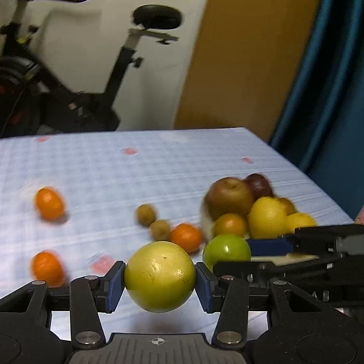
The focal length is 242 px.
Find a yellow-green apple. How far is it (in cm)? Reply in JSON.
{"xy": [159, 275], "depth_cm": 12.9}
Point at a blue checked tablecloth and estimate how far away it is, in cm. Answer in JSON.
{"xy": [2, 218], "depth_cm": 26.6}
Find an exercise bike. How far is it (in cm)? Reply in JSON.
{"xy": [60, 90], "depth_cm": 75.5}
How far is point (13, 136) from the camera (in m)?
1.063
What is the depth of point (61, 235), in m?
0.269
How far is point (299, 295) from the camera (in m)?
0.076
